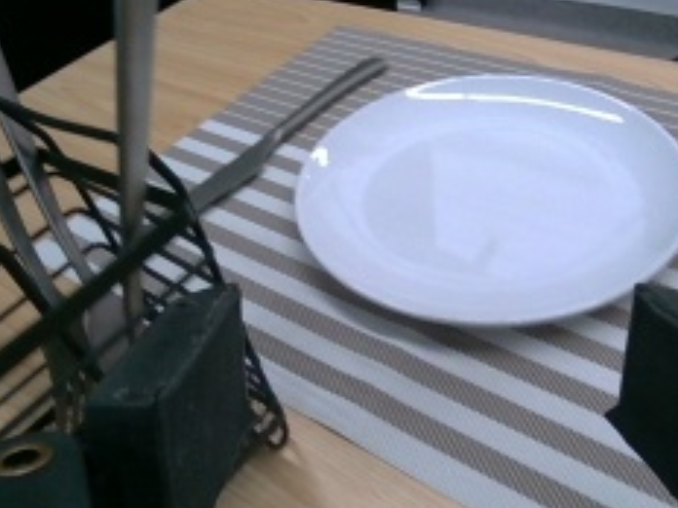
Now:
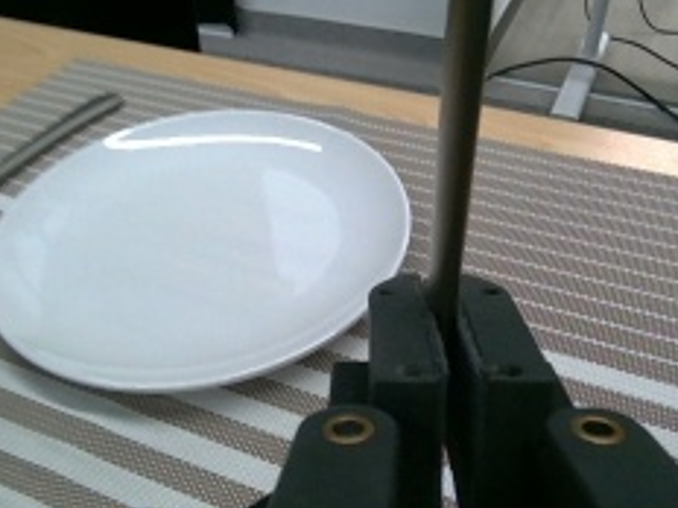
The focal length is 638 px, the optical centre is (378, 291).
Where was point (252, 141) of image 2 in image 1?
[520, 104]
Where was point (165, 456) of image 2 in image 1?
[467, 384]
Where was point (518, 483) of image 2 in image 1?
on the gripper
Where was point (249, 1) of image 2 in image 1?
out of view
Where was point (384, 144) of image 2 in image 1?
[650, 112]
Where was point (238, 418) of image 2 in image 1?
[533, 359]
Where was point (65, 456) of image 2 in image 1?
[379, 374]
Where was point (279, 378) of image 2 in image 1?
[568, 326]
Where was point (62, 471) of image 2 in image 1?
[378, 386]
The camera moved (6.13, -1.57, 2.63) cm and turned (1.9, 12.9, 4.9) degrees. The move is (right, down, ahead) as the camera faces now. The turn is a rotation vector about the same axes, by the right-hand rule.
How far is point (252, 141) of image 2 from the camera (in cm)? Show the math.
Same point in image 1: (520, 104)
Lens distortion: small
With the camera's turn undone = (520, 104) rotated by (-1.9, -12.9, -4.9) degrees = (359, 125)
Shift in x = 359 - 252 = 107 px
Pixels from centre = 359 - 378 = -19 px
Depth = (focal length * move right - pixels from centre * move ahead) / shift = (638 * 6.13 - (-19) * 2.63) / 107 = (3910.94 - (-49.97)) / 107 = 3960.91 / 107 = 37.0 cm
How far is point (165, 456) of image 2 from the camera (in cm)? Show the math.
Same point in image 1: (467, 384)
Lens distortion: small
With the camera's turn undone = (467, 384) rotated by (-1.9, -12.9, -4.9) degrees = (331, 403)
Shift in x = 331 - 165 = 166 px
Pixels from centre = 331 - 378 = -47 px
Depth = (focal length * move right - pixels from centre * move ahead) / shift = (638 * 6.13 - (-47) * 2.63) / 166 = (3910.94 - (-123.61)) / 166 = 4034.55 / 166 = 24.3 cm
